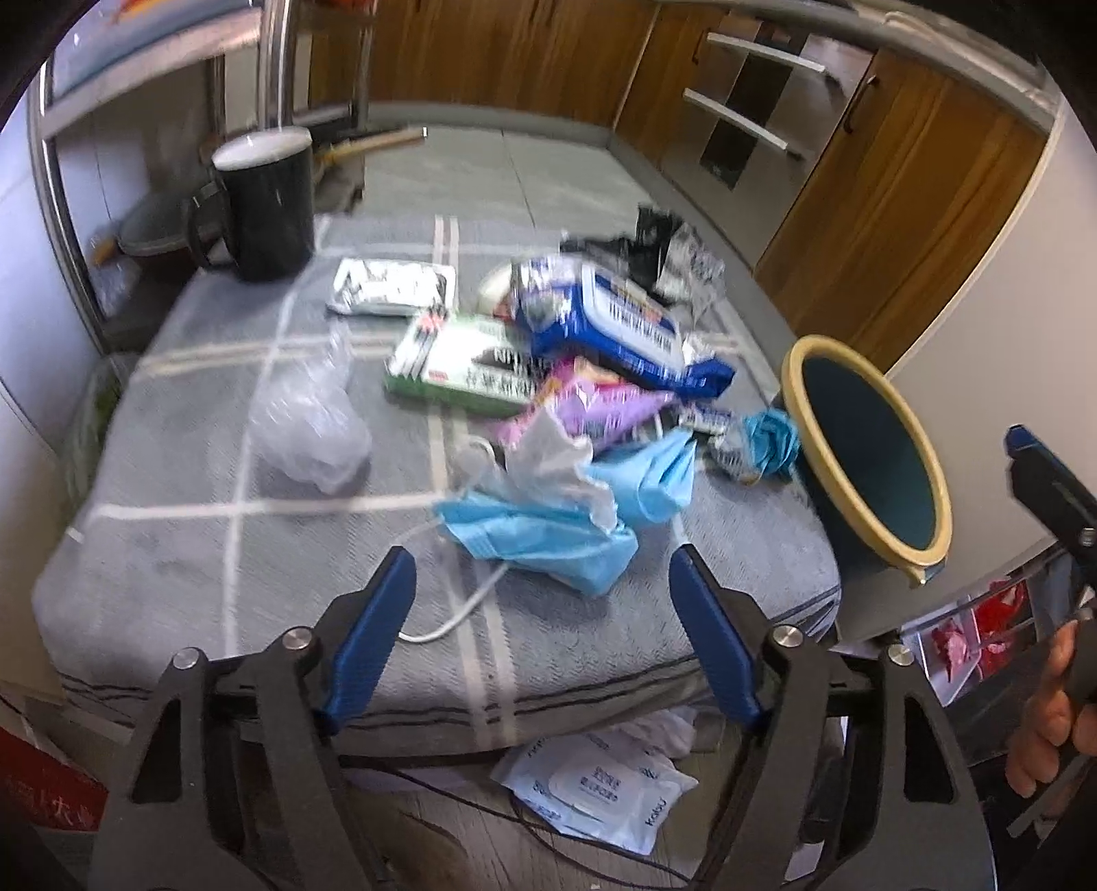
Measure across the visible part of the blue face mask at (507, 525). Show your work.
Physical size ≈ 8.8 cm
Edges: (439, 503), (626, 565)
Size in the image = sqrt((626 - 439)^2 + (565 - 503)^2) = 197 px
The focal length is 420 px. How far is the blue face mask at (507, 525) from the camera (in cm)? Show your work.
Depth = focal length * physical size / size in the image = 420 * 8.8 / 197 = 18.8 cm
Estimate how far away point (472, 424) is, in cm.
24.7
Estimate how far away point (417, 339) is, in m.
0.250
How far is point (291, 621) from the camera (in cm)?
15.8
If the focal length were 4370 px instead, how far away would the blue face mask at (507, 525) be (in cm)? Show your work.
Depth = focal length * physical size / size in the image = 4370 * 8.8 / 197 = 195.2 cm
